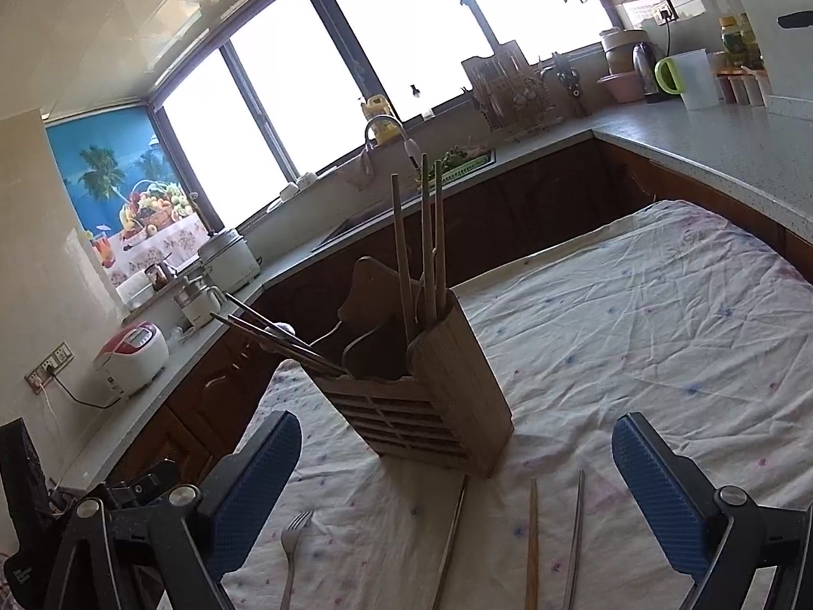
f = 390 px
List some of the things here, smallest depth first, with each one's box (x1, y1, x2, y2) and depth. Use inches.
1. wooden utensil holder: [306, 291, 513, 477]; 10.8 in
2. chopstick: [211, 313, 346, 376]; 13.0 in
3. wooden spatula: [337, 257, 400, 336]; 13.1 in
4. yellow bottle: [719, 16, 748, 67]; 27.5 in
5. white rice cooker: [94, 321, 169, 397]; 38.8 in
6. pink bowl: [598, 71, 644, 103]; 49.5 in
7. yellow bottle: [361, 94, 401, 146]; 66.4 in
8. white rice cooker: [198, 228, 260, 293]; 67.5 in

